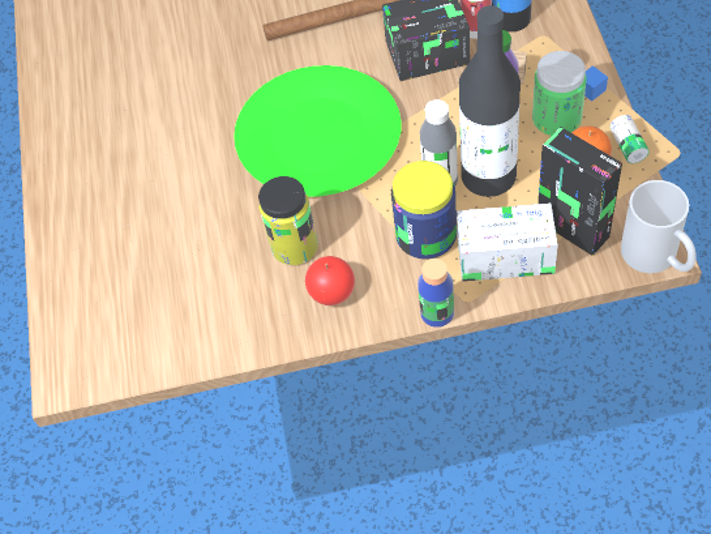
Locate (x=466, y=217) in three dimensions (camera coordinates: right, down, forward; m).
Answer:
(0.141, -0.063, 1.413)

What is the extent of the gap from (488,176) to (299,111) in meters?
0.312

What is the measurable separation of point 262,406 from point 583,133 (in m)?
1.177

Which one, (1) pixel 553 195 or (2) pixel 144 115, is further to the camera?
(2) pixel 144 115

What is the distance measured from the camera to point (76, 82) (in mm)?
1693

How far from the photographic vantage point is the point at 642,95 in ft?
9.160

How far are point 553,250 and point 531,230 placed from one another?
0.037 m

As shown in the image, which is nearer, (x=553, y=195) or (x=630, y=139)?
(x=553, y=195)

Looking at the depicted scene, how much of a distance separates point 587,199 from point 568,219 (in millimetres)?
71

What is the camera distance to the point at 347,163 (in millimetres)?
1559

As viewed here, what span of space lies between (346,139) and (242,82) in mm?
196

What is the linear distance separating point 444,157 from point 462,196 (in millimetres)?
82

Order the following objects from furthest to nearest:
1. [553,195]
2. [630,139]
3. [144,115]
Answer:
[144,115], [630,139], [553,195]

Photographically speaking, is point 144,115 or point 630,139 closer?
point 630,139

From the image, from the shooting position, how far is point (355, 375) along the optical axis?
2.449 meters

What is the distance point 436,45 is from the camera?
1.592 meters

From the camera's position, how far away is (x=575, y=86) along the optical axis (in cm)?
147.4

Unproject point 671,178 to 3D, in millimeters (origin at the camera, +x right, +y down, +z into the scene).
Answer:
(757, -213, 2649)

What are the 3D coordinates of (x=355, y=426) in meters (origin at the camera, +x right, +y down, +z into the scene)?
(0.000, 0.340, 2.384)

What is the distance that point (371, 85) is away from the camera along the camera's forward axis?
5.305 feet

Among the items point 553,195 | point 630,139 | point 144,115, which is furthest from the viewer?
point 144,115

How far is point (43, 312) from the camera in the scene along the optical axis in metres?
1.481

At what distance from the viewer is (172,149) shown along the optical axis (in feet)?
5.275
